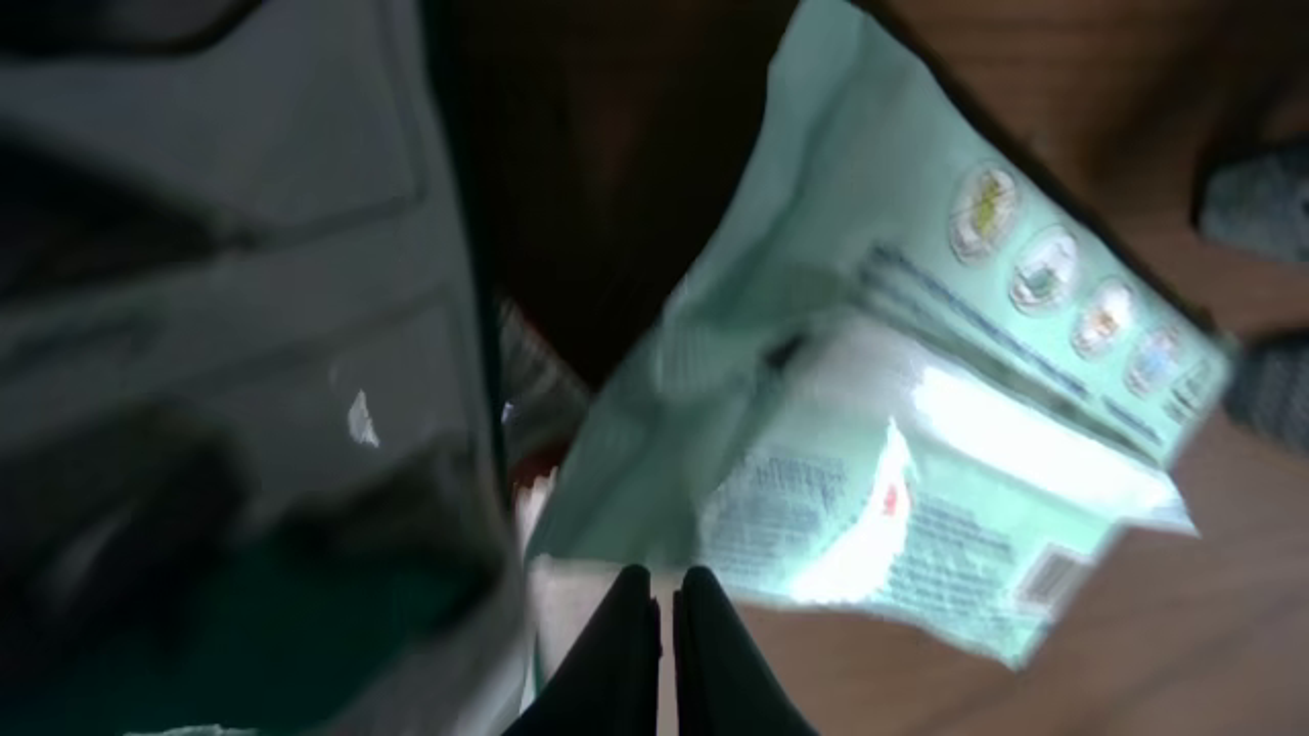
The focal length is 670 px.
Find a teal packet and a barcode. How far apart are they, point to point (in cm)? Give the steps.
Teal packet: at (907, 401), depth ≈ 9.2 cm
Barcode: at (1060, 569), depth ≈ 12.9 cm
Difference across the image ≈ 5.6 cm
Depth difference = 12.9 - 9.2 = 3.7 cm
Total distance = sqrt(difference across the image^2 + depth difference^2) = sqrt(5.6^2 + 3.7^2) = 6.7 cm
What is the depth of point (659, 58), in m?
0.089
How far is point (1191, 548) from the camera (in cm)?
17.4
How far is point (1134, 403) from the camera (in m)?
0.118
